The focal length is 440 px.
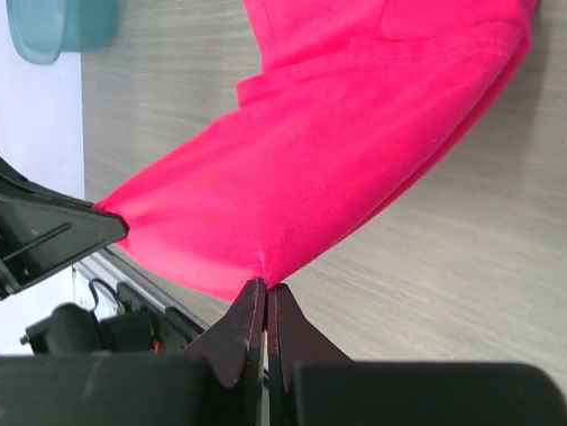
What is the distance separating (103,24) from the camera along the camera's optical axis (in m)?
0.567

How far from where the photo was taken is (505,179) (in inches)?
10.02

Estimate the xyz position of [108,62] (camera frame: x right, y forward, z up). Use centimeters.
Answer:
(-24.2, 60.8, 20.7)

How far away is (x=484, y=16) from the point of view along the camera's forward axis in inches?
9.49

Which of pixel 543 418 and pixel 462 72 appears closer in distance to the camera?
pixel 543 418

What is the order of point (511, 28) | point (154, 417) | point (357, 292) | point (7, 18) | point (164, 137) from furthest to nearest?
point (7, 18) → point (164, 137) → point (357, 292) → point (511, 28) → point (154, 417)

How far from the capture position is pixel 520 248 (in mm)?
252

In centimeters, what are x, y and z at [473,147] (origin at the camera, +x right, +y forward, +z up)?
(11.3, 26.6, 3.9)

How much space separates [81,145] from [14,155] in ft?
0.354

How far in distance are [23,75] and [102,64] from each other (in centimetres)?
17.1

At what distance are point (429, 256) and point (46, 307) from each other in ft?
2.507

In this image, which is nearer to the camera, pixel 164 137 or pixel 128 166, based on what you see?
pixel 164 137

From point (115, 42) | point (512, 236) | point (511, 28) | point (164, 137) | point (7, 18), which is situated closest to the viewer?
point (511, 28)

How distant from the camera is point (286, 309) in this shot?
107 millimetres

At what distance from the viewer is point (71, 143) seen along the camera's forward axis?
2.505 ft

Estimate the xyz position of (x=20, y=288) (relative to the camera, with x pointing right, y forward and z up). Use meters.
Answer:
(-0.174, 0.283, -0.050)

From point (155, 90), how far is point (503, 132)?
401mm

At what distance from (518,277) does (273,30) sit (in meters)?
0.254

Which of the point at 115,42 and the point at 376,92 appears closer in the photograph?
the point at 376,92

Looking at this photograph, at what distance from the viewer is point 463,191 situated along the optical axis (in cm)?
27.3

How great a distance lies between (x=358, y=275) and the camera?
339 mm

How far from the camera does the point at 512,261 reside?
256 millimetres

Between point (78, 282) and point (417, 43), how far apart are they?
0.758 metres
